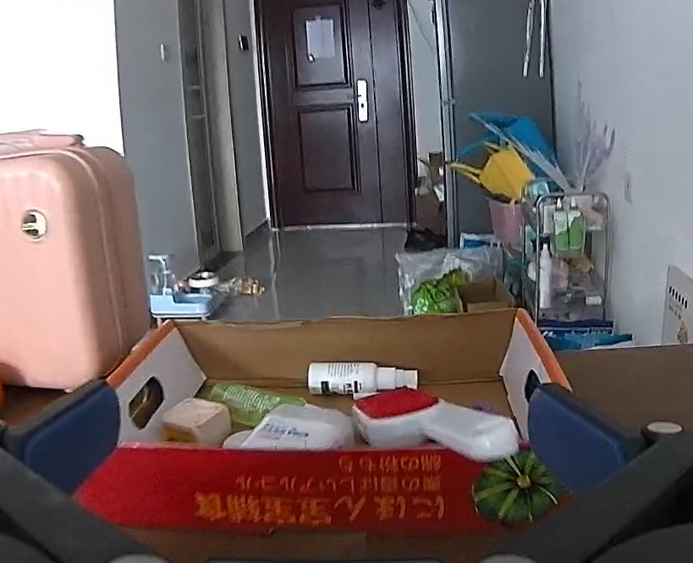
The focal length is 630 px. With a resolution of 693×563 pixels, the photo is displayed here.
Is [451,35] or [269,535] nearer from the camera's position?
[269,535]

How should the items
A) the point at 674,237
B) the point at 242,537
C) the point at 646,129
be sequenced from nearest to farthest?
the point at 242,537
the point at 674,237
the point at 646,129

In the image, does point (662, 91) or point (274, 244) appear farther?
point (274, 244)

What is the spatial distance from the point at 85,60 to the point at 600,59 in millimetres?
2155

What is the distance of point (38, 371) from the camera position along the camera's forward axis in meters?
0.554

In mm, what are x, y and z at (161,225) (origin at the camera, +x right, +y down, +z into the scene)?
(-940, -277, 3101)

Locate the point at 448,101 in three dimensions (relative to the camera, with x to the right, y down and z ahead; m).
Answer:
(0.492, -0.853, 2.895)

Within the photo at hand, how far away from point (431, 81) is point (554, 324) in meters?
2.917

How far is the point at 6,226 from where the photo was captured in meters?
0.511

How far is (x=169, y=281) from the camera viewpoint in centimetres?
300.2

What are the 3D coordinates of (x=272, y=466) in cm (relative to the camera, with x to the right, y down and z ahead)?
(-4.2, 10.6, 35.0)

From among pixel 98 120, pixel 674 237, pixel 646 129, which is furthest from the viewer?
pixel 98 120

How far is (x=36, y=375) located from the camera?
0.556 metres

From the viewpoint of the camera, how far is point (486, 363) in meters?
0.557

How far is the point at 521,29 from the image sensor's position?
270.6cm

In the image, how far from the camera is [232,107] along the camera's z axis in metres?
4.046

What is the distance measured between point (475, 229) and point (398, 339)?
2.521m

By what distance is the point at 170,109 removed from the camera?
3.175m

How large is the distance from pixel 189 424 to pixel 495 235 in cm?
245.1

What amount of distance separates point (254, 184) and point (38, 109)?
2012 millimetres

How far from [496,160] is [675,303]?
1.338 m

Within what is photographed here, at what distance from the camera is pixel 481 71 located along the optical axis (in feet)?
9.226

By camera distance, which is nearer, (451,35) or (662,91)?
(662,91)
